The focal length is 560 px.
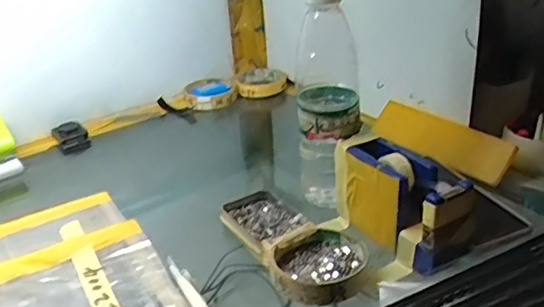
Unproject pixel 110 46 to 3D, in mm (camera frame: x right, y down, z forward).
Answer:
(-325, -215, 1122)

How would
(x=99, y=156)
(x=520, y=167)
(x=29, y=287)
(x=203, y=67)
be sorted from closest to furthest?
(x=29, y=287) → (x=520, y=167) → (x=99, y=156) → (x=203, y=67)

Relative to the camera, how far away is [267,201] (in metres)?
0.604

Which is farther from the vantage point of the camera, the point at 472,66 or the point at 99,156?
the point at 99,156

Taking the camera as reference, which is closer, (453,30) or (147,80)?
(453,30)

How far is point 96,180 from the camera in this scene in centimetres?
94.6

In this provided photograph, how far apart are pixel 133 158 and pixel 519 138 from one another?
0.588 m

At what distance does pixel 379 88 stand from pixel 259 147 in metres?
0.387

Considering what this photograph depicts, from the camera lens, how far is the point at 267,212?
0.584 meters

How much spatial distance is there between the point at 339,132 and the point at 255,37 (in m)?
0.491

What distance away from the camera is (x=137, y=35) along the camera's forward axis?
108.0 centimetres

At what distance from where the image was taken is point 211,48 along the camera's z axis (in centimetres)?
100.2

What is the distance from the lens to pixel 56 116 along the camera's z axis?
124.0cm

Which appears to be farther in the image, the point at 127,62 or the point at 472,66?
the point at 127,62

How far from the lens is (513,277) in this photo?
1.161ft

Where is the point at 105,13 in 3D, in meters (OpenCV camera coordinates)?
(-0.326, -0.273, 1.092)

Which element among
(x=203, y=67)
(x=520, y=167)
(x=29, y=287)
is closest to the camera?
(x=29, y=287)

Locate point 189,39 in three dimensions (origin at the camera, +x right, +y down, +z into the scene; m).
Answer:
(-0.151, -0.207, 1.017)

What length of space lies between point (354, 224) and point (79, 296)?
0.860 ft

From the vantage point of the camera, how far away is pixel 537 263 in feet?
1.160

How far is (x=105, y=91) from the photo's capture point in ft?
3.879

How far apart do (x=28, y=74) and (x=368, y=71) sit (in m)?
0.788

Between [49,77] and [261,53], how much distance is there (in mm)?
503
